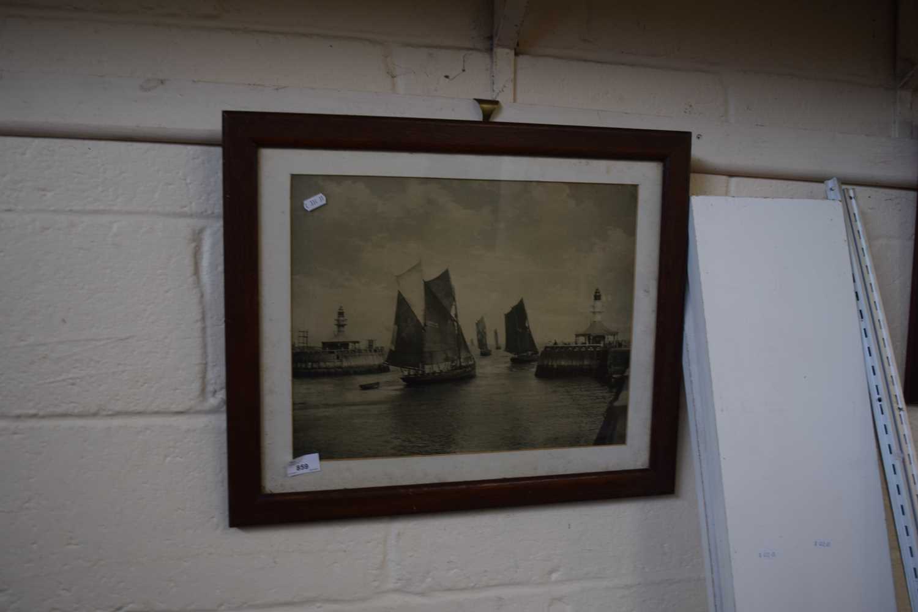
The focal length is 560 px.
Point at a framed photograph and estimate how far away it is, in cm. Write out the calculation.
Pixel: (447, 314)
Edges: (227, 332), (682, 295)
Span in pixels = √((682 − 227)² + (332 − 295)²) = 457 px
Real span ≈ 64.6 cm
Depth = focal length × real span / span in pixels = 560 × 64.6 / 457 = 79.2 cm
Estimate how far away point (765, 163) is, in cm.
86.5
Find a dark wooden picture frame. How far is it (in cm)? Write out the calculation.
Pixel: (432, 141)
Edges: (227, 327), (682, 284)
Span in pixels = √((682 − 227)² + (327 − 284)²) = 457 px
Real span ≈ 63.4 cm
Depth = focal length × real span / span in pixels = 560 × 63.4 / 457 = 77.7 cm
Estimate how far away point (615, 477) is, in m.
0.837
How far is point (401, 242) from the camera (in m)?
0.773
